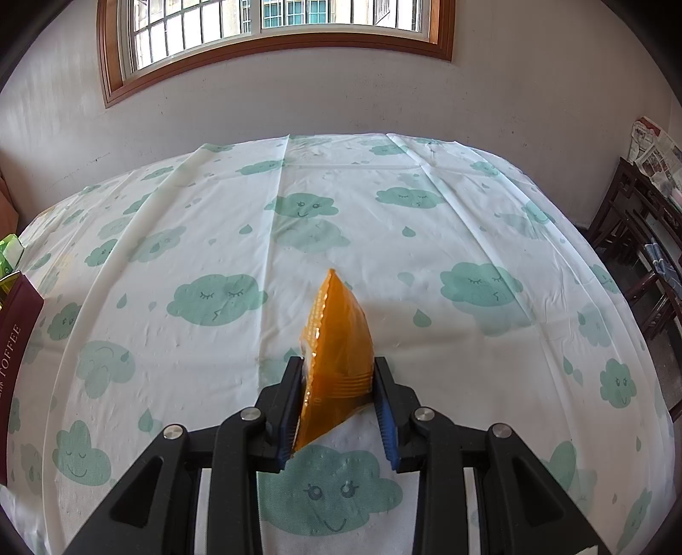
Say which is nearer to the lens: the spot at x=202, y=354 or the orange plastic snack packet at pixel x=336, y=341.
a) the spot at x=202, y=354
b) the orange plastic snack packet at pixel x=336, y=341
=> b
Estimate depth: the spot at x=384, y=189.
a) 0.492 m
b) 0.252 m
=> b
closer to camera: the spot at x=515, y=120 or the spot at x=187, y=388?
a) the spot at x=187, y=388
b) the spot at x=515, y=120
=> a
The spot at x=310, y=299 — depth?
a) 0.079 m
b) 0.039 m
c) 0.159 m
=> c
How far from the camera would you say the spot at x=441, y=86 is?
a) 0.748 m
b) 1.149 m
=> a
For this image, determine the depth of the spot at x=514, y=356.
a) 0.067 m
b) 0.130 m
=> b
